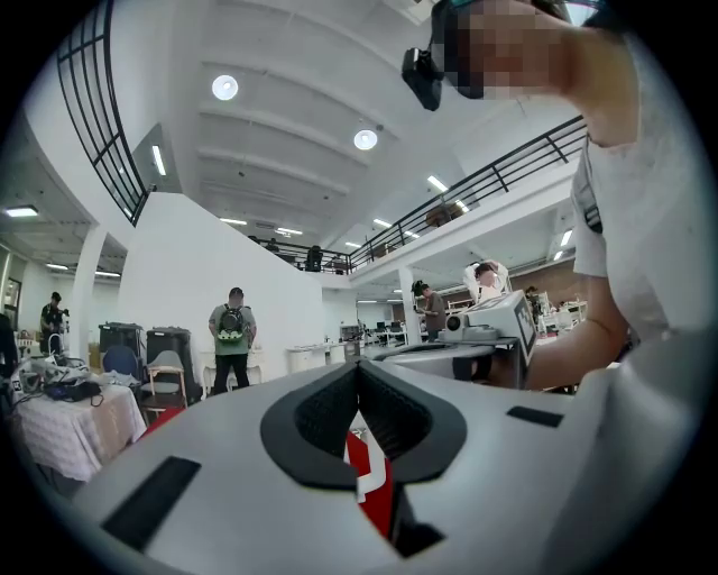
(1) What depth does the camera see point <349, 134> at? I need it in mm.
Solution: Roughly 3045 millimeters from the viewpoint.
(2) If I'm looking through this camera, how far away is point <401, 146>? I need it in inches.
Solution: 127.7 inches or so.
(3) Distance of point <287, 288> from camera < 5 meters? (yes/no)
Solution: Yes
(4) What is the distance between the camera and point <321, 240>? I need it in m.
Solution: Close to 6.494 meters.
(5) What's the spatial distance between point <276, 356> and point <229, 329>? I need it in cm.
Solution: 96.4 centimeters or so.
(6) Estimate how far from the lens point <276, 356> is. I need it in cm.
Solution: Roughly 249.0 centimeters from the viewpoint.
